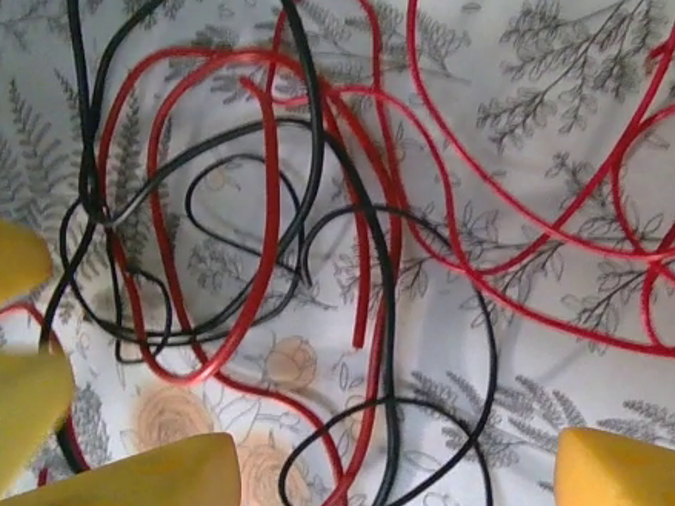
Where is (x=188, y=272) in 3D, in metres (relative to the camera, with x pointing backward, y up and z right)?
(-0.207, -0.007, -0.050)

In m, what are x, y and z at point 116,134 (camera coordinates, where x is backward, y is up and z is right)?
(-0.225, 0.043, -0.081)

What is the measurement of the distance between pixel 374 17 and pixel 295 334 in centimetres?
9.5

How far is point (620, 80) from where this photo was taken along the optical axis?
0.133 meters

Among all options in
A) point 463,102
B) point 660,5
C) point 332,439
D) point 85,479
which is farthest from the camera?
point 332,439

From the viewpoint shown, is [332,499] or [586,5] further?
[332,499]

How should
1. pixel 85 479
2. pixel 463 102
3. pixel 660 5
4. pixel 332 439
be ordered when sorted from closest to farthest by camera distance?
1. pixel 85 479
2. pixel 660 5
3. pixel 463 102
4. pixel 332 439

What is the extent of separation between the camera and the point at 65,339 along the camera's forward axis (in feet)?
0.795

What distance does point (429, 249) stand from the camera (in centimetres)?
15.8

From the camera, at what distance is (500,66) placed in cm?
14.8

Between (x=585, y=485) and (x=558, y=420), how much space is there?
66mm

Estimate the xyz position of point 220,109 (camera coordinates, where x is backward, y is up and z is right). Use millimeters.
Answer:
(-198, 47, -38)

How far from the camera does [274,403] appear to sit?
0.618 ft

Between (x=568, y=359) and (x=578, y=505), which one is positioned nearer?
(x=578, y=505)

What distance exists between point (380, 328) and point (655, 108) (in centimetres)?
8.9

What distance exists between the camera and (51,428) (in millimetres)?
151

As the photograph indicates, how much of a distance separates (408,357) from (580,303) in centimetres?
4.9

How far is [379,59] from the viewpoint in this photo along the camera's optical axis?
0.166m

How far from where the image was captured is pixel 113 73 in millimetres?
226

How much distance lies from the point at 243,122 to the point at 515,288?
101 millimetres

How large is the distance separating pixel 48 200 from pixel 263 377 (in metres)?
0.123

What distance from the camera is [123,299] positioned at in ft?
0.735

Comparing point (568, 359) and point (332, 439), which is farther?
point (332, 439)
